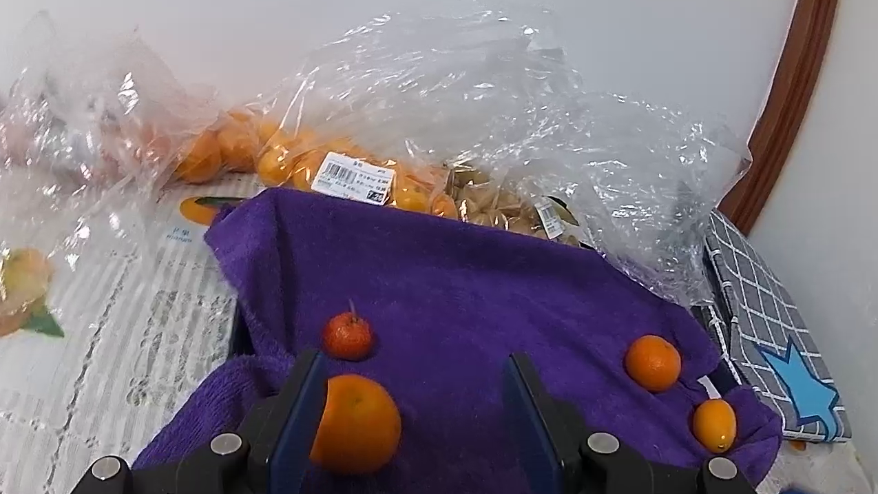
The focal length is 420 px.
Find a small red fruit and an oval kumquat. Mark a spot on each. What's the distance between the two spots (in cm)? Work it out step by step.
Small red fruit: pixel (348, 335), depth ≈ 19.4 cm
Oval kumquat: pixel (715, 425), depth ≈ 20.5 cm
Offset across the image ≈ 23.5 cm
Depth offset = 20.5 - 19.4 = 1.1 cm
Distance = sqrt(offset across the image^2 + depth offset^2) = sqrt(23.5^2 + 1.1^2) = 23.5 cm
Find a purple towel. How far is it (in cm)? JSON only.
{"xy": [476, 313], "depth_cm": 26.8}
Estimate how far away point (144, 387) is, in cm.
15.1
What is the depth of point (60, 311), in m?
0.158
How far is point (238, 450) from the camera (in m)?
0.072
